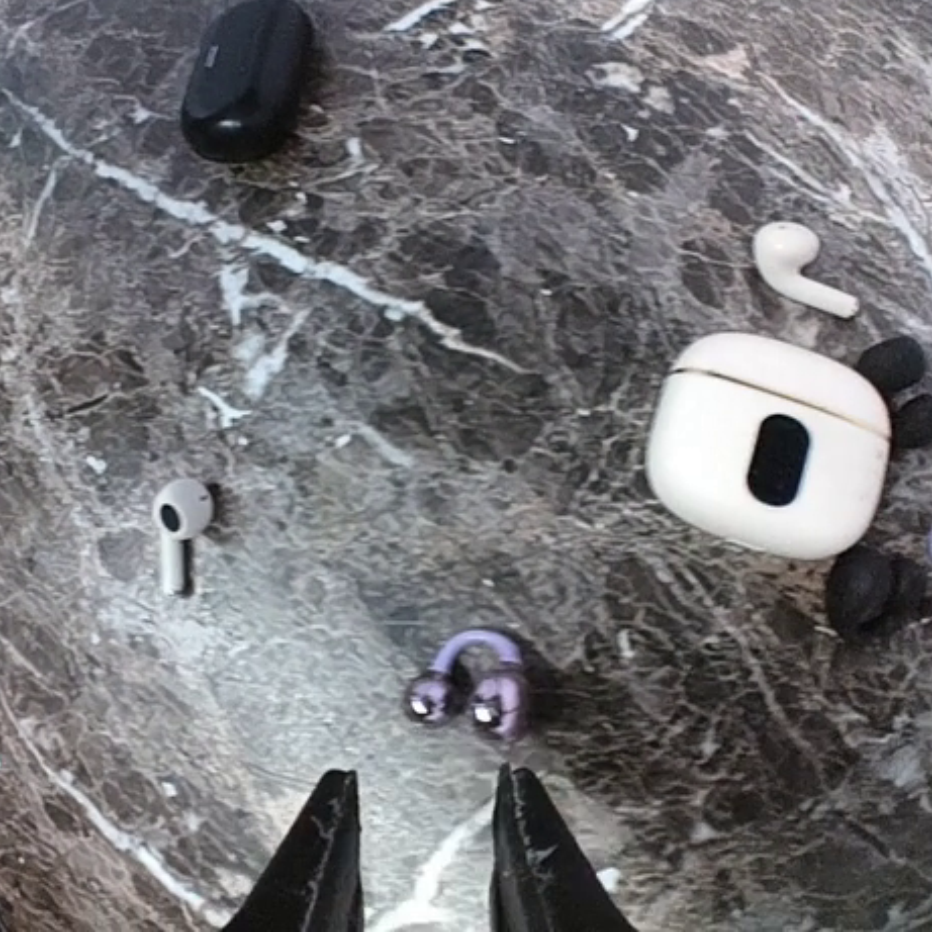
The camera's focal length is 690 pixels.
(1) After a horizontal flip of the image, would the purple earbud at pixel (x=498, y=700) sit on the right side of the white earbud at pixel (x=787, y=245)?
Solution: Yes.
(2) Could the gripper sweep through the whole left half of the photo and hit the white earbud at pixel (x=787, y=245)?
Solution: No.
